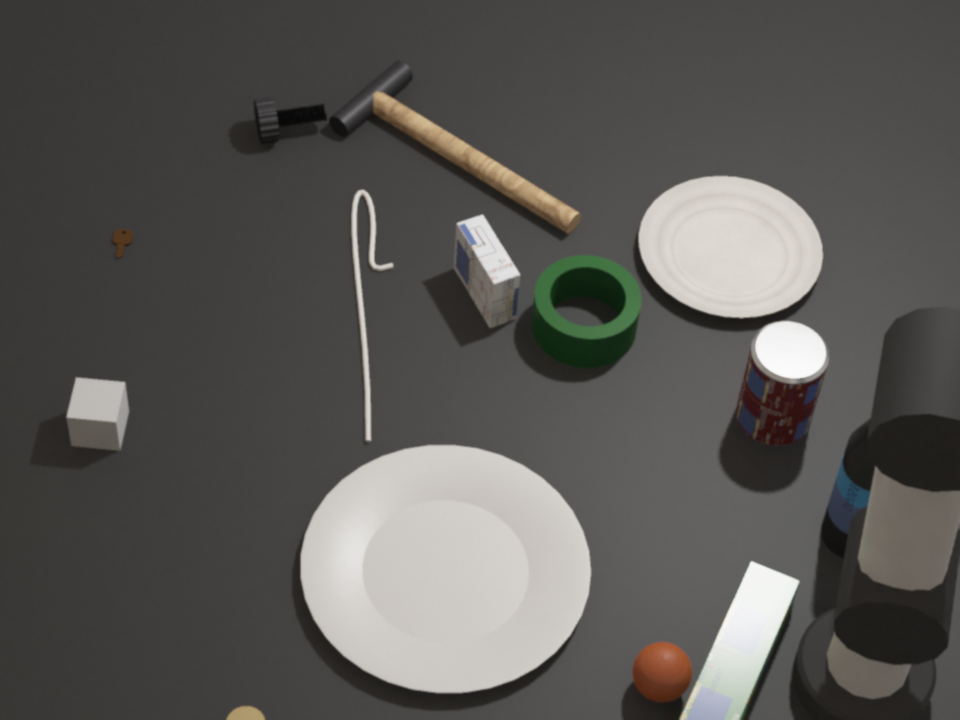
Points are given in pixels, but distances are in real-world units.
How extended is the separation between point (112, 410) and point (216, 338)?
15.9cm

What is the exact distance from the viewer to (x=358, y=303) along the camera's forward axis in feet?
7.263

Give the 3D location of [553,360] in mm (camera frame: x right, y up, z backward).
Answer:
(73, -1, -2188)

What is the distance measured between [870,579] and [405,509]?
0.474m

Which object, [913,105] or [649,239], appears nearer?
[649,239]

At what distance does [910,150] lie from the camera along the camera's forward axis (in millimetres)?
2385

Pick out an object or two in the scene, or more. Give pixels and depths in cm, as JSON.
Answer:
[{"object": "plate", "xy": [730, 246], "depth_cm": 228.4}]

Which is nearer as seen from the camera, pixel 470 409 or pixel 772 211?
pixel 470 409

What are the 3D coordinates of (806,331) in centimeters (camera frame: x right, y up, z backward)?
(31.0, 2.7, -208.5)

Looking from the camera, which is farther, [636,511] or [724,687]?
[636,511]

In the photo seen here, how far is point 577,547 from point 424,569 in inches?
5.66

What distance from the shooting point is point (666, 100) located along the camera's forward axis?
2.413 metres

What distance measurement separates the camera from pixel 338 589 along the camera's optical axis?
2003 millimetres

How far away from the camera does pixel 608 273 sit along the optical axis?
2.198 m

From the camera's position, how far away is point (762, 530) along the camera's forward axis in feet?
6.815

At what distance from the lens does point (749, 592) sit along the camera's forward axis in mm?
1992

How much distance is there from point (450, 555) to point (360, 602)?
9.8 cm

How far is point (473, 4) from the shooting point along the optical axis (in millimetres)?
2490
